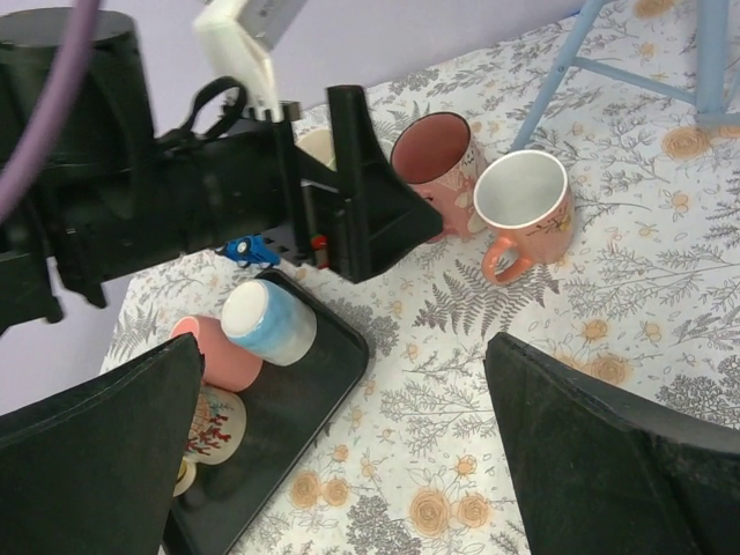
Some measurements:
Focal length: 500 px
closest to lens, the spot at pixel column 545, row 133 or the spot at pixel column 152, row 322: the spot at pixel column 545, row 133
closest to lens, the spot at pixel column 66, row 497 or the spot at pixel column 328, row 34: the spot at pixel column 66, row 497
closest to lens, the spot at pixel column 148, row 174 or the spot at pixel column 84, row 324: the spot at pixel column 148, row 174
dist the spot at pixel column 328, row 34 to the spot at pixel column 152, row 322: 20.7 inches
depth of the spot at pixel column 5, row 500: 2.4 inches
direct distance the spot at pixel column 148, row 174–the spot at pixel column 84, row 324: 30.4 inches
